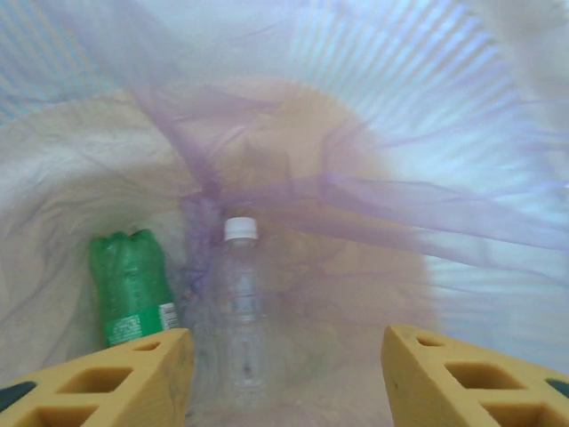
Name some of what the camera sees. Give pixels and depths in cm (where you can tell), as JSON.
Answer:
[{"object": "white-capped clear bottle", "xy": [238, 302]}, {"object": "green bottle", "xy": [132, 285], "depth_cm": 27.9}, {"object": "bin", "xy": [356, 133]}]

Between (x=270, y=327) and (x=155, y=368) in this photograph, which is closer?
(x=155, y=368)

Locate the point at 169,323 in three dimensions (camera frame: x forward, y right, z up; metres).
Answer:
(0.288, -0.092, -0.091)

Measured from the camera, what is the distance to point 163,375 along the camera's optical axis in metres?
0.075

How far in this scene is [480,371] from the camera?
0.232ft

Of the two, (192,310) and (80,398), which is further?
(192,310)

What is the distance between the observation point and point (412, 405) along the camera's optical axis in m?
0.075

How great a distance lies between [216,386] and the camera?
0.962 feet

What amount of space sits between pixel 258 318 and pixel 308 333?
46 mm

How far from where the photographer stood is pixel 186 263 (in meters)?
0.325

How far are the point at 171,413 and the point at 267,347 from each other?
0.779 feet

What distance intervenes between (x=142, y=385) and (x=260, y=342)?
0.254 metres

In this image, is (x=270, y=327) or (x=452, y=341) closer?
(x=452, y=341)

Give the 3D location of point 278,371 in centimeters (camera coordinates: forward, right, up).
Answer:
(29.9, -0.2, -13.5)

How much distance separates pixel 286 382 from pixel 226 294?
9.2 cm

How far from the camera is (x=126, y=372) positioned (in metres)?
0.070

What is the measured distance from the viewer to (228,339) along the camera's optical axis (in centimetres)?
30.5

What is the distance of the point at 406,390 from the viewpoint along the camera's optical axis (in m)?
0.078
